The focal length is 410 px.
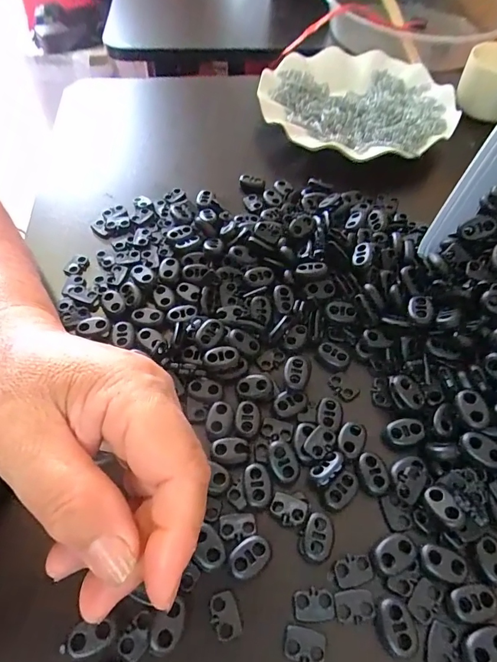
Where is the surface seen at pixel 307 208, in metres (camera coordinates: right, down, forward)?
(0.045, -0.094, 0.315)

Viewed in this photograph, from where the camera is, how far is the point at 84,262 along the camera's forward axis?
11.62 inches

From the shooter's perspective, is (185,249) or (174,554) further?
(185,249)

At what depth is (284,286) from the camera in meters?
0.269

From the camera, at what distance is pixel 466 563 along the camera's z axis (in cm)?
18.9

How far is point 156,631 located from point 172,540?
75 mm

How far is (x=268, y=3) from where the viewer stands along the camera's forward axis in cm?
71.6

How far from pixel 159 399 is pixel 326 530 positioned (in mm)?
112

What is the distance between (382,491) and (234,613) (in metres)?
0.089

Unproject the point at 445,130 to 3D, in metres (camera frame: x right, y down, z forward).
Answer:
(0.175, -0.177, 0.364)

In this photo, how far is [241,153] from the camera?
509mm

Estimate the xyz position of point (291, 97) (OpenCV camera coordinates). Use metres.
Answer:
(0.041, -0.223, 0.393)

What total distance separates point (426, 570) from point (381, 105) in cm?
36.4

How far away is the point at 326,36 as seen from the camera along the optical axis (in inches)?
19.22

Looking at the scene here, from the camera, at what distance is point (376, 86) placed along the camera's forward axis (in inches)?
16.44

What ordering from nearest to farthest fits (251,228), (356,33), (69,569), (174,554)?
1. (174,554)
2. (69,569)
3. (251,228)
4. (356,33)

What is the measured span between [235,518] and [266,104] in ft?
1.178

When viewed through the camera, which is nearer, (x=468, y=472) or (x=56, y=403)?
(x=56, y=403)

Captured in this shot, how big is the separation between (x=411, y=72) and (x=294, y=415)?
38.9 cm

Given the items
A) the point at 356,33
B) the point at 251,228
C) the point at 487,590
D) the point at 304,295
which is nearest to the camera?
the point at 487,590

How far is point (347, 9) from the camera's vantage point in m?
0.454

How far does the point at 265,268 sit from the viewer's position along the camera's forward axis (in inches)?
10.83

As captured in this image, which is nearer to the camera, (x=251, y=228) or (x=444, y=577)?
(x=444, y=577)
